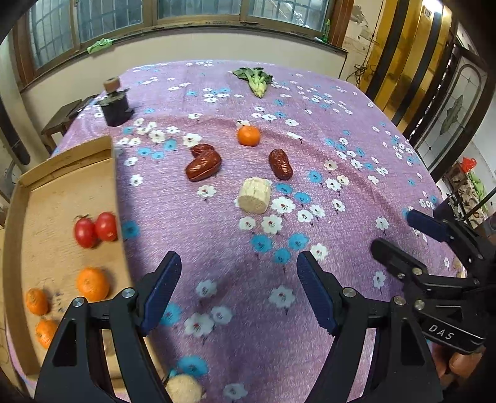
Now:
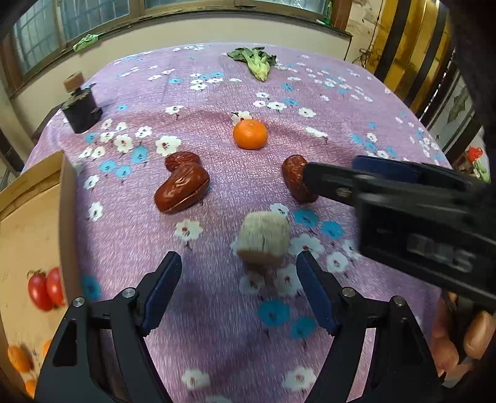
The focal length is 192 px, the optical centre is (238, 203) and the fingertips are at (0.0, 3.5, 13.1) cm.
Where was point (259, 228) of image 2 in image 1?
[252, 184]
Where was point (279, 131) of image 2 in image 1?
[268, 134]
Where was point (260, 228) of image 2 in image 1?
[253, 184]
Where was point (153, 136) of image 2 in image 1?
[181, 133]
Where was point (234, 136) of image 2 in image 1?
[237, 136]
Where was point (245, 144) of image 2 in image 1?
[245, 142]
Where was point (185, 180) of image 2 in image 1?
[207, 159]
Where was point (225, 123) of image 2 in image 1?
[231, 128]
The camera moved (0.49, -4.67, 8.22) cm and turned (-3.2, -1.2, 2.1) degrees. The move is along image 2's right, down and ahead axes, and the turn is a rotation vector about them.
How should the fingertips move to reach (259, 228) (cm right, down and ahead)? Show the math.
Same point in image 1: (252, 184)
Lens distortion: small
With the camera's turn undone = (252, 184) rotated by (3.2, 1.2, -2.1) degrees = (255, 172)
Parallax in y = 172 - 228 = -56 px
Pixels from centre = 172 - 203 = -31 px
Depth = (focal length * move down - pixels from centre * move ahead) / parallax = (192 * (-4.67) - (-31) * 8.22) / (-56) = (-896.64 - (-254.82)) / (-56) = -641.82 / (-56) = 11.5 cm
Right of the camera = (x - centre x) * depth / focal length = (259 - 238) * 11.5 / 192 = 1.3 cm
Down from the camera = (y - centre y) * depth / focal length = (228 - 203) * 11.5 / 192 = 1.5 cm
Offset = (right, down, depth) - fingertips = (1.3, 1.5, 11.5) - (0.0, 3.5, 13.1) = (1.3, -2.0, -1.6) cm
Would closing now pinch that exact spot? no
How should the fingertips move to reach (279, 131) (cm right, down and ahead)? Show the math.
Same point in image 1: (268, 134)
Lens distortion: small
With the camera's turn undone = (268, 134) rotated by (3.2, 1.2, -2.1) degrees = (270, 120)
Parallax in y = 120 - 131 = -11 px
Pixels from centre = 120 - 203 = -83 px
Depth = (focal length * move down - pixels from centre * move ahead) / parallax = (192 * (-4.67) - (-83) * 8.22) / (-11) = (-896.64 - (-682.26)) / (-11) = -214.38 / (-11) = 19.5 cm
Right of the camera ~ 4.5 cm
Down from the camera ~ -7.8 cm
Offset = (right, down, depth) - fingertips = (4.5, -7.8, 19.5) - (0.0, 3.5, 13.1) = (4.5, -11.3, 6.4) cm
Would closing now pinch that exact spot? no
